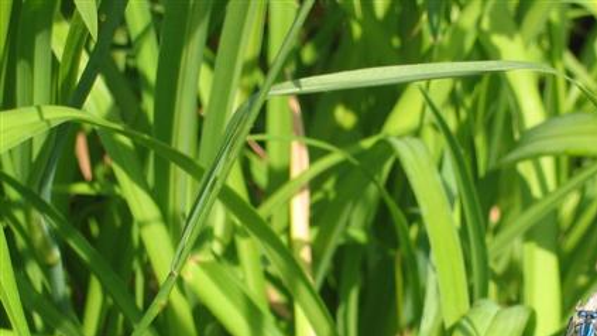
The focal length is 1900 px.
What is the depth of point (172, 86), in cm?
46.4
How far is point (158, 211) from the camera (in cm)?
47.3
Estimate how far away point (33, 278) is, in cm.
47.4
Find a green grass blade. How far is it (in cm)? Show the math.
Location: (397, 75)
Endpoints: (273, 89), (549, 67)
Apparent size = sqrt((549 - 273)^2 + (89 - 67)^2) = 277 px
Actual size ≈ 5.6 cm
Distance from the camera = focal length * actual size / apparent size = 1900 * 5.6 / 277 = 38.4 cm
